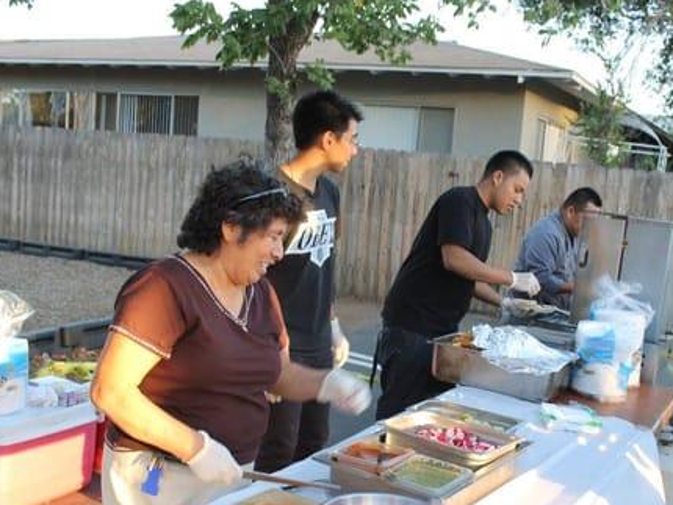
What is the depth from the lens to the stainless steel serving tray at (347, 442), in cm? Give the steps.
Opposite edges: (314, 461), (382, 427)
Physical span across the view ≈ 23.0 cm
Span in pixels = √((382 - 314)² + (461 - 427)²) = 76 px
Focal length ≈ 780 px
Depth = focal length × physical span / span in pixels = 780 × 23.0 / 76 = 236.1 cm
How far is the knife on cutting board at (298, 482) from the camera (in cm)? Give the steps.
Opposite edges: (242, 474), (341, 489)
Physical span across the view ≈ 26.8 cm
Span in pixels = √((341 - 242)² + (489 - 474)²) = 100 px
Depth = focal length × physical span / span in pixels = 780 × 26.8 / 100 = 209.0 cm
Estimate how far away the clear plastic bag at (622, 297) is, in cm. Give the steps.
Opposite edges: (591, 303), (654, 313)
Physical span across the view ≈ 30.5 cm
Span in pixels = √((654 - 591)² + (313 - 303)²) = 64 px
Depth = focal length × physical span / span in pixels = 780 × 30.5 / 64 = 371.7 cm
